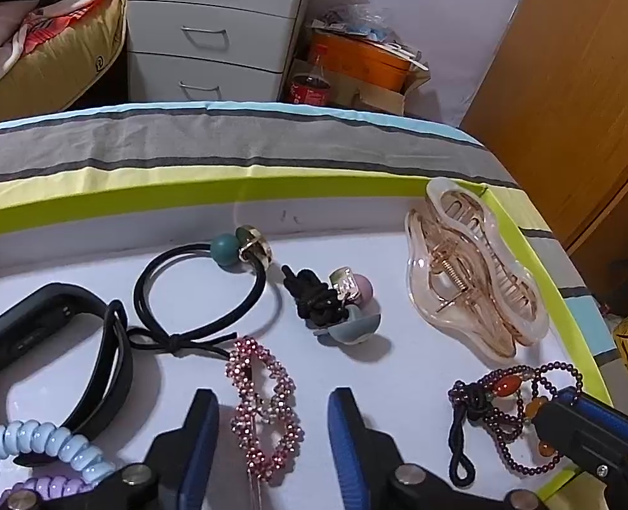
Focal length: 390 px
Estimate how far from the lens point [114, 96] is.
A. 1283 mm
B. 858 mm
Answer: B. 858 mm
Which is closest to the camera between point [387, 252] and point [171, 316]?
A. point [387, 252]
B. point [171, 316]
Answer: B. point [171, 316]
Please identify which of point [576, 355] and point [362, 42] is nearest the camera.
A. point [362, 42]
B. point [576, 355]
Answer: B. point [576, 355]
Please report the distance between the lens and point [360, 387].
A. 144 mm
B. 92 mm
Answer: A. 144 mm
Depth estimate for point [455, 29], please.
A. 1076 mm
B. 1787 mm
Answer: A. 1076 mm
